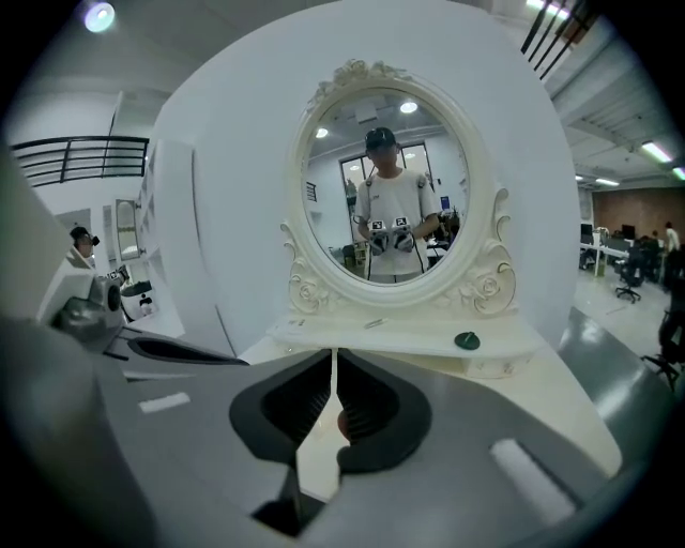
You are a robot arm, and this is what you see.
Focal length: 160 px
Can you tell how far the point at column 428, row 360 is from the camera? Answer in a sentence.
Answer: The camera sees the point at column 428, row 360 at a depth of 364mm.
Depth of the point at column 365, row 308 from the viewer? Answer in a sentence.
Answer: The depth of the point at column 365, row 308 is 453mm.
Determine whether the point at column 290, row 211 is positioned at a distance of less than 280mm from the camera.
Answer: no
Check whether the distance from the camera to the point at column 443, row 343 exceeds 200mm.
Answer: yes
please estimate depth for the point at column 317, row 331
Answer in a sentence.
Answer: In this image, the depth of the point at column 317, row 331 is roughly 442mm.
